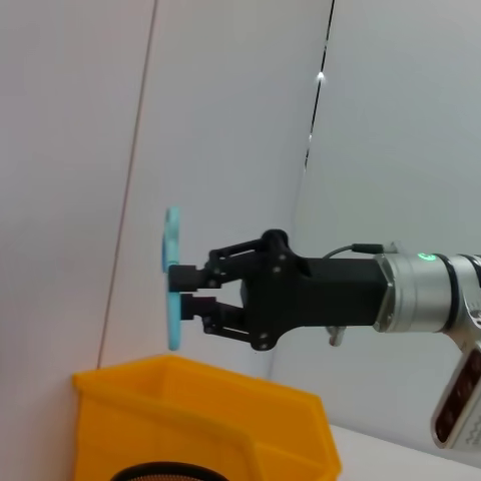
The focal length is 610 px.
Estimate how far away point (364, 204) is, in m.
0.91
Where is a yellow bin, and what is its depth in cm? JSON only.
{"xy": [172, 410], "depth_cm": 50.1}
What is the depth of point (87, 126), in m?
0.50
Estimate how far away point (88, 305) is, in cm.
54.5
